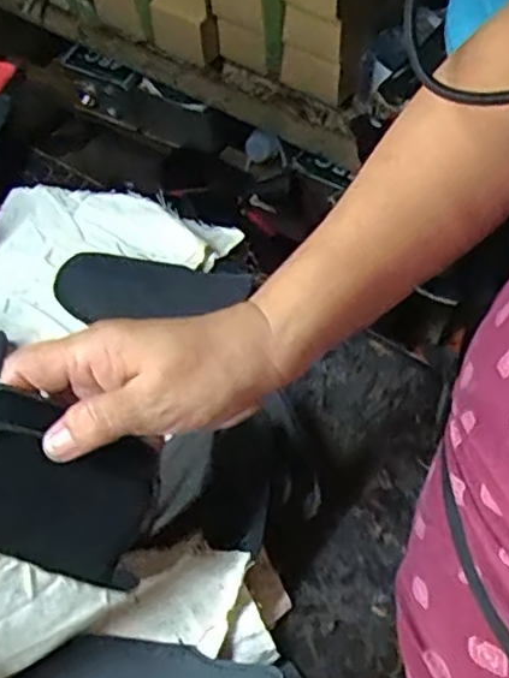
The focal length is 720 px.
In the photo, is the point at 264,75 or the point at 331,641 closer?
the point at 331,641

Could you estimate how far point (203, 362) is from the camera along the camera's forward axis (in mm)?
306

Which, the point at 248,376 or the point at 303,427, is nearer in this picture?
the point at 248,376

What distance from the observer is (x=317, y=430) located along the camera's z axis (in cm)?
45.2

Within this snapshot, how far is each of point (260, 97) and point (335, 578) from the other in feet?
2.731

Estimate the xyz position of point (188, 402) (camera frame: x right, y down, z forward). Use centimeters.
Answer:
(-2.9, 2.7, 30.7)

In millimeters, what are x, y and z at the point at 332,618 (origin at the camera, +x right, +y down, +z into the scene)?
(44, 158, 397)

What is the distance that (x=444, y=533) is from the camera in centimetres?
34.2

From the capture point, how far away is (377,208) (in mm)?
338

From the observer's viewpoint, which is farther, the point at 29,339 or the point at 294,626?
the point at 29,339

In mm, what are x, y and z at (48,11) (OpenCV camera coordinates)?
(-346, -550, 1236)

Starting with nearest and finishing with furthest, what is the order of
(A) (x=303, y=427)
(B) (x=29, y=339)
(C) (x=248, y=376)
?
(C) (x=248, y=376), (A) (x=303, y=427), (B) (x=29, y=339)

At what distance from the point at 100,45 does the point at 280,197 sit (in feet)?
1.411

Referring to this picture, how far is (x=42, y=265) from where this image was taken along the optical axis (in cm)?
52.8

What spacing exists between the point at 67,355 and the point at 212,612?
16.5 centimetres

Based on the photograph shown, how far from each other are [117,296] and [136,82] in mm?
877

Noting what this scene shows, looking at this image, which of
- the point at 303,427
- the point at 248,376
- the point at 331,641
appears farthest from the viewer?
the point at 303,427

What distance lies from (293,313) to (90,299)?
23.4 centimetres

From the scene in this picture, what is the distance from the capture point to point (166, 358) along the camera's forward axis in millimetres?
305

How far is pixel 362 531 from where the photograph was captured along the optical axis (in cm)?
42.3

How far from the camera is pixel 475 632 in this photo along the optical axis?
0.314 metres

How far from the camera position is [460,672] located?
0.320 metres

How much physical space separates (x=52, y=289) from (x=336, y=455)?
0.779ft
